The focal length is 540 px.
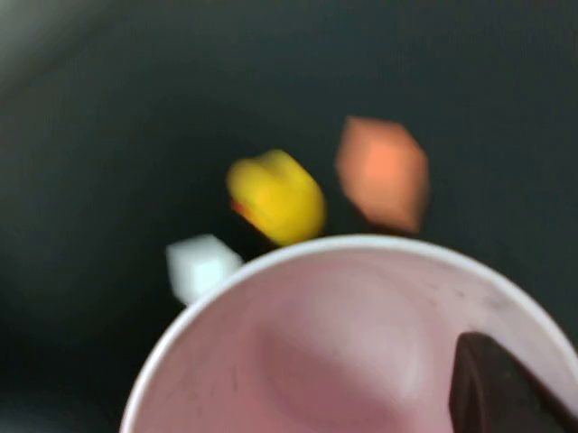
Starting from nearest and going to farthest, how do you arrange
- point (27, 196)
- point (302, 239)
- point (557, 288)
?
point (557, 288)
point (302, 239)
point (27, 196)

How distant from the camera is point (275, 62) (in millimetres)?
442

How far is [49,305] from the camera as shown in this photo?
0.387 metres

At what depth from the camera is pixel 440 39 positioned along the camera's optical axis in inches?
16.58

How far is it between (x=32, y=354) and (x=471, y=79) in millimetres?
363

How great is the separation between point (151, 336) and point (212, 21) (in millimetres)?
277

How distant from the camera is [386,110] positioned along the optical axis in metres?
0.401

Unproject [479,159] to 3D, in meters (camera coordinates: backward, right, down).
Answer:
(-0.370, 0.133, -0.043)

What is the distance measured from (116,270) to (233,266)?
0.086 m

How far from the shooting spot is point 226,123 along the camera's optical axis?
0.425 metres

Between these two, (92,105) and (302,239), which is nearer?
(302,239)

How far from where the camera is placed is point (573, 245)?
0.334m

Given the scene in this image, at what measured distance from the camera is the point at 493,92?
0.390 meters

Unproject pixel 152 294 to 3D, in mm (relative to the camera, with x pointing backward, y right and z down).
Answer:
(-376, -89, 49)

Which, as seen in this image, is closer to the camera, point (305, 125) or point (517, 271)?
point (517, 271)

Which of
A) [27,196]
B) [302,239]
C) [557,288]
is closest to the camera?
[557,288]

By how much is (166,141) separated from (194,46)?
0.096 m

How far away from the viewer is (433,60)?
0.413m

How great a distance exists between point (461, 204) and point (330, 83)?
14.1cm

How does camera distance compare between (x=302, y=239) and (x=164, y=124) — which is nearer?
(x=302, y=239)

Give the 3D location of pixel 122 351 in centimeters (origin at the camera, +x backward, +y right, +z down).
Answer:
(-36.2, -10.5, 8.5)

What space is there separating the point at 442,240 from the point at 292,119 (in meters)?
0.145

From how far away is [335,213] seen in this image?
37.3cm
